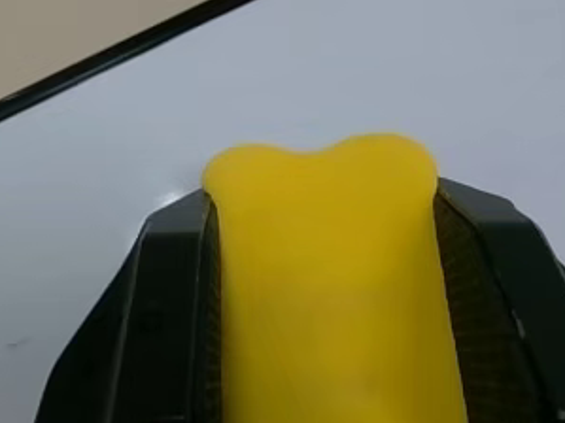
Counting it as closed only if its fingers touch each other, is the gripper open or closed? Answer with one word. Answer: Open
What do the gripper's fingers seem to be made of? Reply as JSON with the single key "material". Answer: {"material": "plastic"}
How far is the eraser seen at (324,263) from me, looking through this camera? Roughly is fine. Answer: about 0.09 metres
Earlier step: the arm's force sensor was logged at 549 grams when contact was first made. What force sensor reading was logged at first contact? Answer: 549 grams
What is the distance between the camera and the spot at pixel (344,229)? Roughly is fine. Answer: about 0.09 metres
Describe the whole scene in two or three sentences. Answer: A bright yellow object with a wavy, rounded end sits between two black gripper fingers. Behind it is a smooth, pale, slightly shiny surface that looks like a whiteboard. A dark edge crosses the top left corner, with a beige area beyond it.
